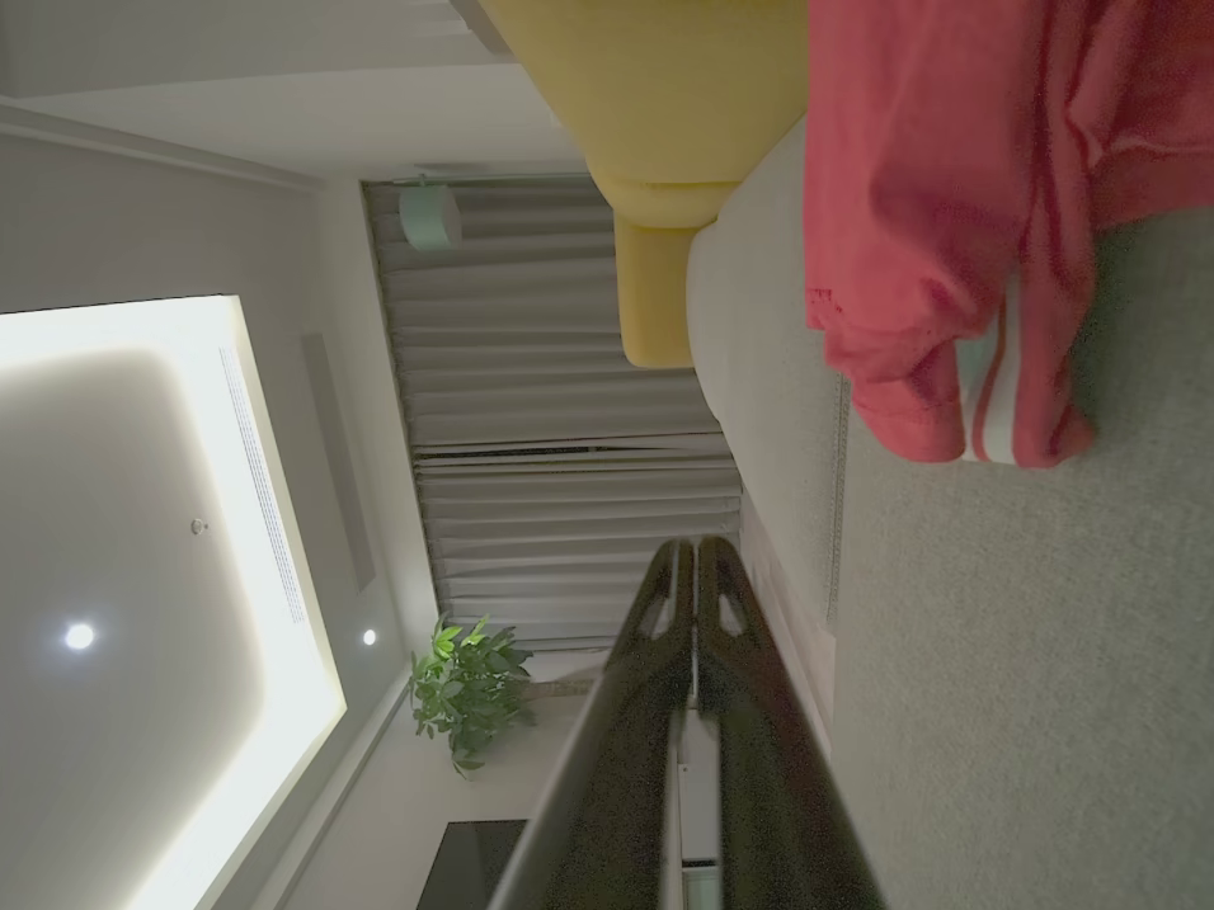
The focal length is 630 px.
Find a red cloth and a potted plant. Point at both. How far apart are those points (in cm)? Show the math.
Red cloth: pixel (1024, 122), depth ~ 12.5 cm
Potted plant: pixel (470, 677), depth ~ 344.3 cm
Gap in the image plane ~ 163.4 cm
Depth gap = 344.3 - 12.5 = 331.8 cm
Distance = sqrt(gap in the image plane**2 + depth gap**2) = sqrt(163.4**2 + 331.8**2) = 369.9 cm
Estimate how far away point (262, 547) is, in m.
2.819
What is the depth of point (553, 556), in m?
4.107
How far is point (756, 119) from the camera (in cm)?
77.6
